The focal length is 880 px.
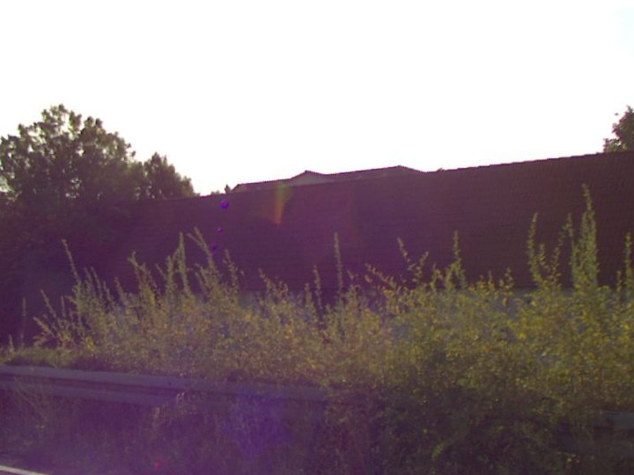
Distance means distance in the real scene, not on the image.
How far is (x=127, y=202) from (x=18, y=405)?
2851 cm

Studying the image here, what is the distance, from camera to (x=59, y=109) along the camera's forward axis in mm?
39136

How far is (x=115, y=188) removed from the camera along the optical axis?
122 feet

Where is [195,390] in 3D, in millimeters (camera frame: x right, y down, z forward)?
(-1151, 1388, 8088)

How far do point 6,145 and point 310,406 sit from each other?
34.2m

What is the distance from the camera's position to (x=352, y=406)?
6810 mm

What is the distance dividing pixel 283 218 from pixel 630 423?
92.7ft

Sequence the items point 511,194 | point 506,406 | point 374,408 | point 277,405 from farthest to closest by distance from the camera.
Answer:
point 511,194 → point 277,405 → point 374,408 → point 506,406

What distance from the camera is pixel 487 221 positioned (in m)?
29.0

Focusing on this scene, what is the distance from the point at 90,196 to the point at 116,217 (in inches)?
57.2

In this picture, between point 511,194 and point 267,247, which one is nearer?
point 511,194

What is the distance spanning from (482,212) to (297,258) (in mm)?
6717

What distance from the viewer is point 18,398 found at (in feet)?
31.7

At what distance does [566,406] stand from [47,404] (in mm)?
5801

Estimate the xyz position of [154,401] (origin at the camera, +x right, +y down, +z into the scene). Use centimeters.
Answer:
(-158, 155, 834)

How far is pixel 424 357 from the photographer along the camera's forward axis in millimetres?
6363

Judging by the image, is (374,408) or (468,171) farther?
(468,171)

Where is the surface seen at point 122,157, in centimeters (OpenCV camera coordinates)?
(-878, -352, 3883)

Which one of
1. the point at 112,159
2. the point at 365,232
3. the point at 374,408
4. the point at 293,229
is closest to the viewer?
the point at 374,408

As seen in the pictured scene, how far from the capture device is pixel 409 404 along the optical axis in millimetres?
6901

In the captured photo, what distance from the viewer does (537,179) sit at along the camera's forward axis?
1151 inches

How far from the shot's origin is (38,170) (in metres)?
37.4

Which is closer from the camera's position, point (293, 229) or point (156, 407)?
point (156, 407)
